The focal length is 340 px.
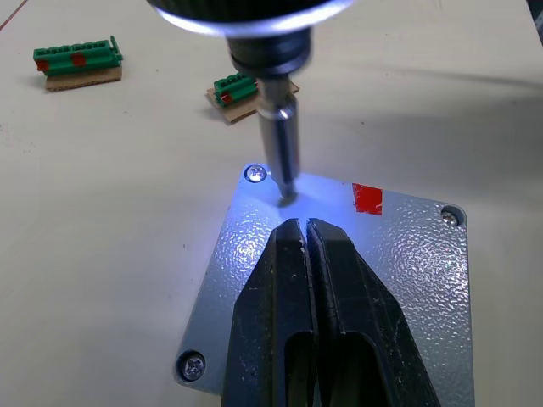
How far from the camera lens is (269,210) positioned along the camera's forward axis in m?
0.104

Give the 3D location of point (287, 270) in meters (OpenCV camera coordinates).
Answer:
(0.003, 0.014, 0.071)

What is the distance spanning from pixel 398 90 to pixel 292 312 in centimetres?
18.2

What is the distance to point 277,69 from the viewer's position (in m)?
0.063

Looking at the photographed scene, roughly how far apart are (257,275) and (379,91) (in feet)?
0.544

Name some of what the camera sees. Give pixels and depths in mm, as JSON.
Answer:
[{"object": "corner screw", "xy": [255, 174], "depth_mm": 111}, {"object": "lid", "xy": [416, 275], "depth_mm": 94}]

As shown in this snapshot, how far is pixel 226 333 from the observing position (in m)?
0.084

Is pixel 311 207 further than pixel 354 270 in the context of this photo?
Yes

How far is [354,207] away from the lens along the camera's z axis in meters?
0.104

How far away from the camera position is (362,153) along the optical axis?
0.583ft

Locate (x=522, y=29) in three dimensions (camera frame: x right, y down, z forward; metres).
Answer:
(0.179, -0.125, 0.236)

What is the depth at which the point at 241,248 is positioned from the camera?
3.84 inches

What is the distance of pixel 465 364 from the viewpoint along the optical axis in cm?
8.3

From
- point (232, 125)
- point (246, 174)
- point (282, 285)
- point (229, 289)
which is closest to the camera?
point (282, 285)

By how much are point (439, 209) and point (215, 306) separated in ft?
0.242

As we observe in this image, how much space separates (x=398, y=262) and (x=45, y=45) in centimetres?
25.3

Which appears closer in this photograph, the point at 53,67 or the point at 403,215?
the point at 403,215

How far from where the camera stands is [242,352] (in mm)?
57
